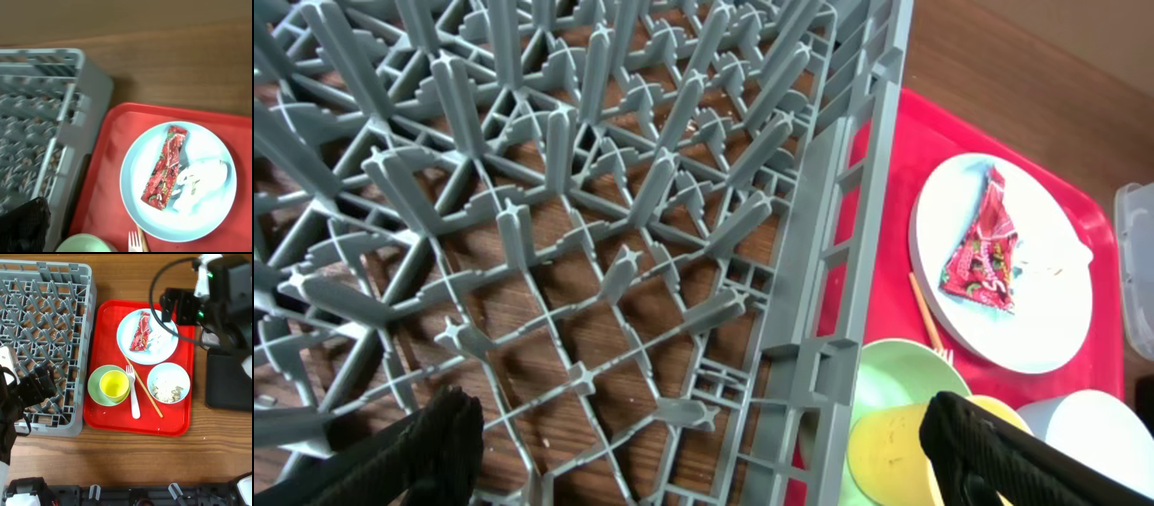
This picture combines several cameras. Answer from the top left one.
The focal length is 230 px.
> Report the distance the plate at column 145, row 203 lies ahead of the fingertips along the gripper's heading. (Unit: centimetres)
around 20.7cm
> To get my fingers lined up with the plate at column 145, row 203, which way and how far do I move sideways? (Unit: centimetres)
2.1cm left
